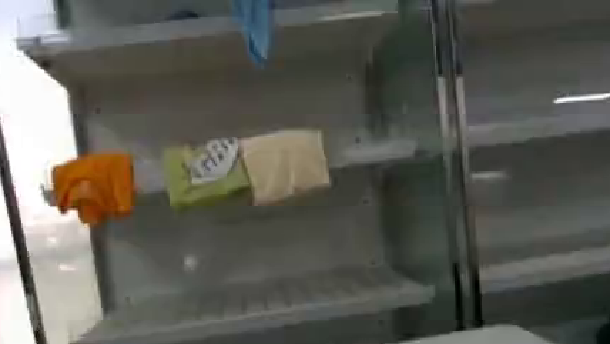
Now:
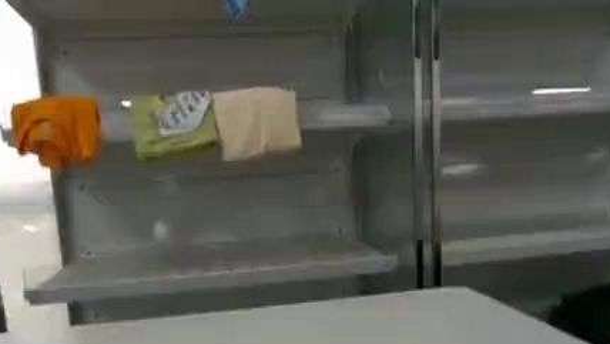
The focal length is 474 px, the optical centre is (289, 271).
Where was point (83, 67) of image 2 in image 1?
[115, 123]
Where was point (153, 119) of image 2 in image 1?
[184, 169]
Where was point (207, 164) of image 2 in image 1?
[238, 208]
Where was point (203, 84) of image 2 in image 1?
[229, 131]
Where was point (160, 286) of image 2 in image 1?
[199, 331]
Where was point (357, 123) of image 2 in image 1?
[384, 157]
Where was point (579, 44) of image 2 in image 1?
[604, 58]
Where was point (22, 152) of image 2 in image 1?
[62, 209]
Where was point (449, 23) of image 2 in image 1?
[468, 50]
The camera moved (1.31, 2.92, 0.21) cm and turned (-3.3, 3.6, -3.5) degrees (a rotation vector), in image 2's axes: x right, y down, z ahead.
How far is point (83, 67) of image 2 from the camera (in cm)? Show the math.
Match in image 1: (115, 123)
Lens distortion: small
Corrected for the turn = (115, 123) rotated by (3.3, -3.6, 3.5) degrees = (87, 76)
Parallax in y = 76 - 67 = 9 px, too small to triangulate
Depth ~ 139.8 cm
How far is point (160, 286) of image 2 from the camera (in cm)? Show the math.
Match in image 1: (199, 331)
Lens distortion: small
Corrected for the turn = (199, 331) rotated by (3.3, -3.6, 3.5) degrees = (166, 298)
Parallax in y = 298 - 286 = 12 px
Pixels from centre = 298 - 271 = 27 px
Depth = (focal length * move down - pixels from centre * move ahead) / parallax = (474 * 2.92 - 27 * 0.21) / 12 = (1384.08 - 5.67) / 12 = 1378.41 / 12 = 114.9 cm
